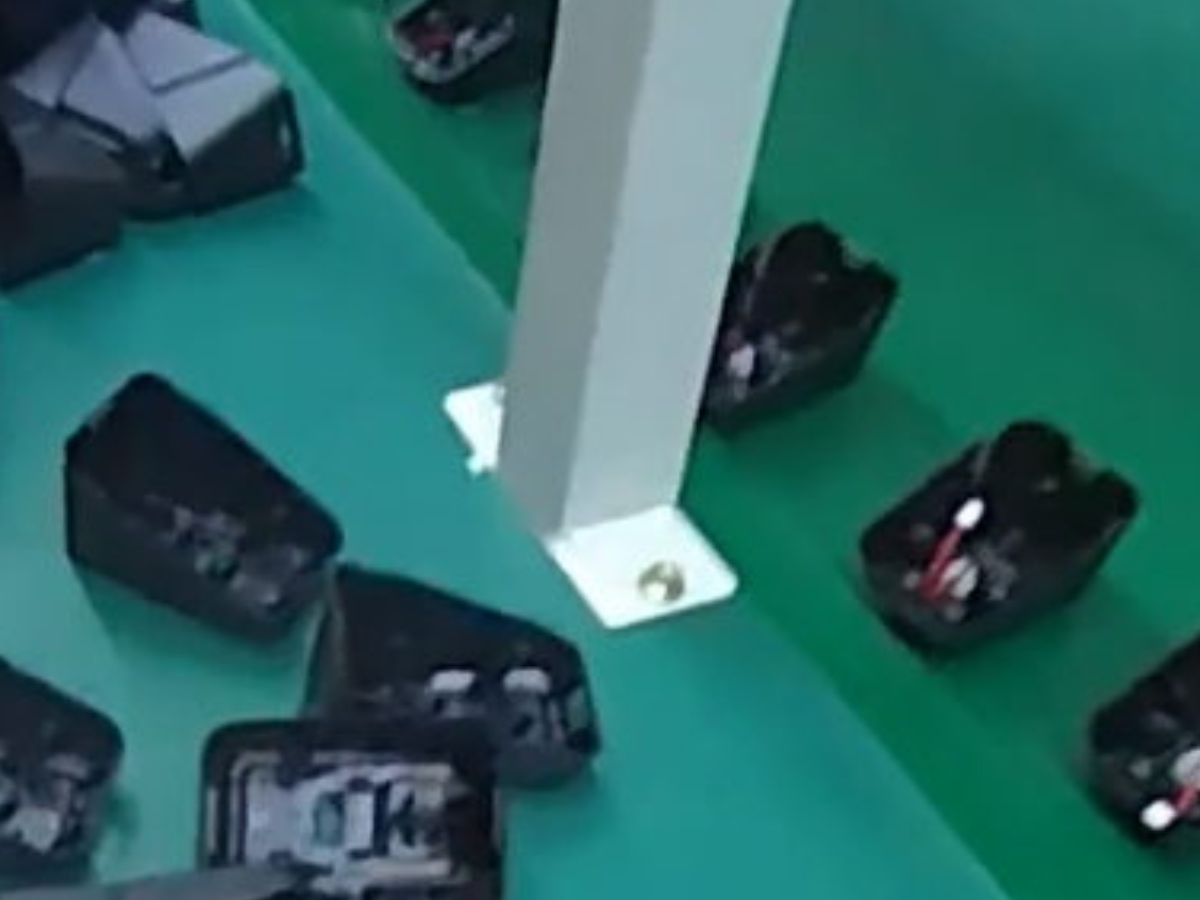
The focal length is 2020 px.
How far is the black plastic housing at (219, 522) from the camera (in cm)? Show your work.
Edges: (70, 434), (315, 604)
Real span ≈ 8.1 cm
Apparent span = √((315 - 70)² + (604 - 434)²) = 298 px
Distance from the camera = focal length × real span / apparent span = 2020 × 8.1 / 298 = 54.9 cm
